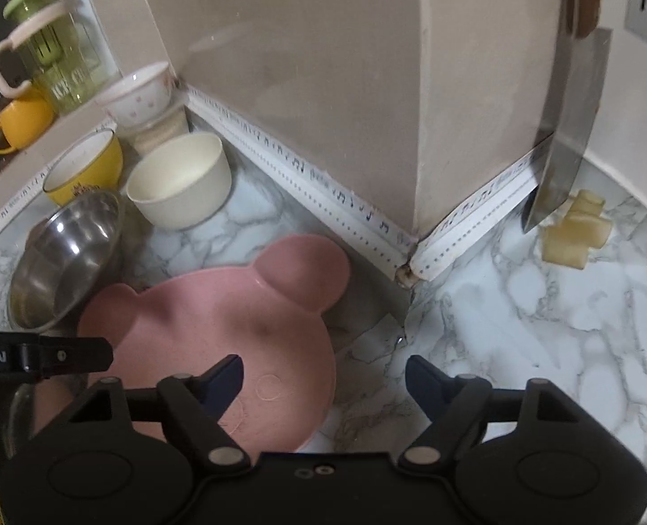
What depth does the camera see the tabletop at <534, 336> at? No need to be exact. ~208 millimetres
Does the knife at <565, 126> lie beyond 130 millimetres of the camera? yes
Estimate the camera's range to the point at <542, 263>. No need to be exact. ~242 millimetres
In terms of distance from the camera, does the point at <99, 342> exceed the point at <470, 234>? no
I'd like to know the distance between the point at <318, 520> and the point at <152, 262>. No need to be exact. ~317 millimetres
